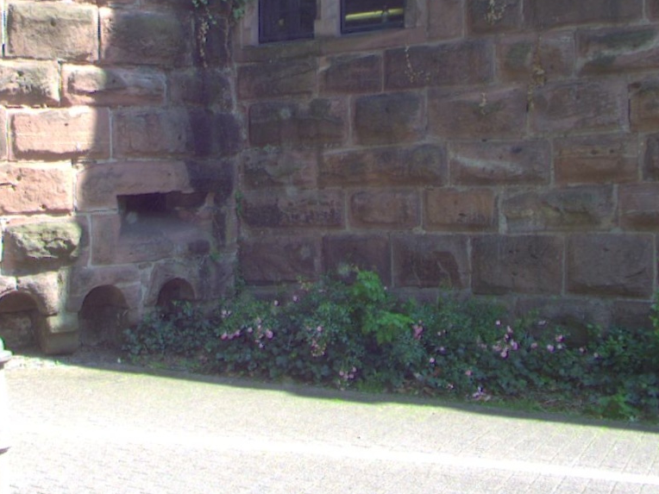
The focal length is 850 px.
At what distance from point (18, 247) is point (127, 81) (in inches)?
64.4

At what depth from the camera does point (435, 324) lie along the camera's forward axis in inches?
256

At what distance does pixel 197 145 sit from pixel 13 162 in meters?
1.68

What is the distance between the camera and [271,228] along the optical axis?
7.98m

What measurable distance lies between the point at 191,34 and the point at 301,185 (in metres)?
1.66

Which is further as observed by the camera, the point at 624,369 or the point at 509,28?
the point at 509,28

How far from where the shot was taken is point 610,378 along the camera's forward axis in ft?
20.4

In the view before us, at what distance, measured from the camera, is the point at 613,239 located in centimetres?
681

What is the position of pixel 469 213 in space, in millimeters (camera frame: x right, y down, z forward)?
(1126, -272, 7205)

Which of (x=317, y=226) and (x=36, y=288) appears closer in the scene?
(x=36, y=288)

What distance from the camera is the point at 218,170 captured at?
25.7 feet

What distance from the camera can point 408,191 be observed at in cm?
742

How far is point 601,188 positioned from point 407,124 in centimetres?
159

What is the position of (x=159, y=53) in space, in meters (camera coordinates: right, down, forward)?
(-1.49, -1.62, 7.20)

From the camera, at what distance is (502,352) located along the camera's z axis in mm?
6138

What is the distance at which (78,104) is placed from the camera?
22.5 feet

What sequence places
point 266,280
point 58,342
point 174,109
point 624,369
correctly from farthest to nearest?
point 266,280, point 174,109, point 58,342, point 624,369

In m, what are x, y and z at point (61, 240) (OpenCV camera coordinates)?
(-2.18, -0.04, 6.69)

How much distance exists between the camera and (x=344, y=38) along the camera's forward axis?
25.4ft

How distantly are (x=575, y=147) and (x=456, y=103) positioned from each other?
988mm

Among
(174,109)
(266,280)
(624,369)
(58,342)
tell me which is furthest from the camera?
(266,280)

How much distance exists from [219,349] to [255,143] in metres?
2.01

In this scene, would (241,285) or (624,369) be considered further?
(241,285)
